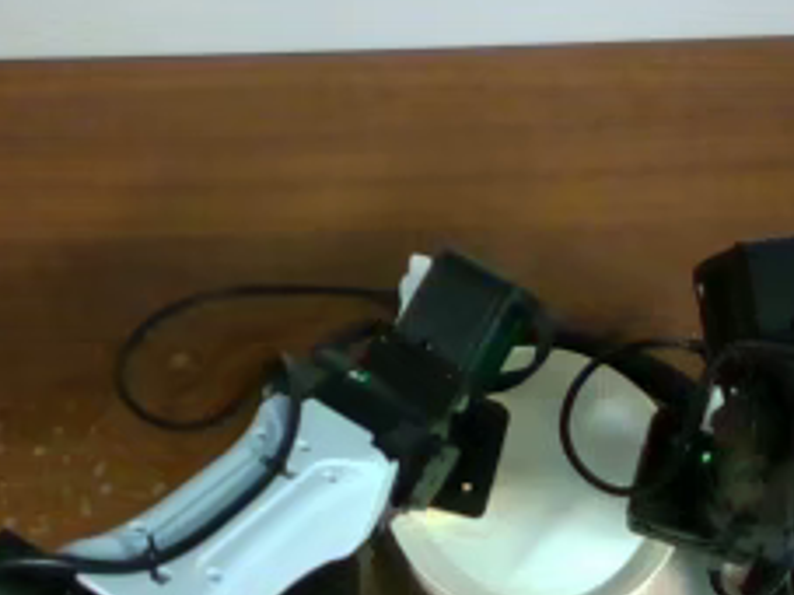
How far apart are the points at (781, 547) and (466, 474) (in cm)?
17.2
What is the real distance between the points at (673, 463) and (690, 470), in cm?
1.0
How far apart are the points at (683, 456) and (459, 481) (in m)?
0.121
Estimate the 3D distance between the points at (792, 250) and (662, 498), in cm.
15.8
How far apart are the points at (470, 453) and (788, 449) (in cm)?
22.3
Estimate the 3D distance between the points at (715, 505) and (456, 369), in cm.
16.6
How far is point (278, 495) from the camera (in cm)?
62.3
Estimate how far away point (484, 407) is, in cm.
87.5
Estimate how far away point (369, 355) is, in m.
0.761
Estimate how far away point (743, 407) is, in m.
0.690
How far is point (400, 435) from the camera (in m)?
0.683
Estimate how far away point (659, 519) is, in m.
0.846
